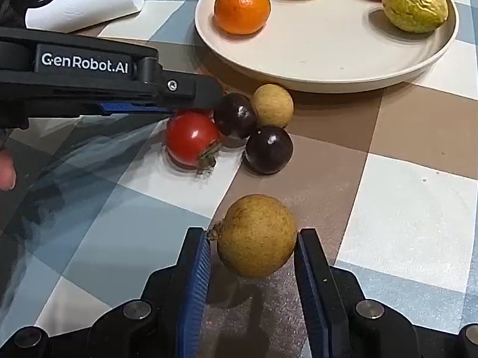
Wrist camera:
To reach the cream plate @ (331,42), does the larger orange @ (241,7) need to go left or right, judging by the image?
right
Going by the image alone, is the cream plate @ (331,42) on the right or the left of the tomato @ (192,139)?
right
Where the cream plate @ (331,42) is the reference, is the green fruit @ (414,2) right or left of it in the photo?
right
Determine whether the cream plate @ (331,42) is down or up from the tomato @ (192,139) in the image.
up
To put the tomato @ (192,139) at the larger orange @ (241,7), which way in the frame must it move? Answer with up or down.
up
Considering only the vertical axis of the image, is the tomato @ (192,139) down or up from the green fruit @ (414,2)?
down
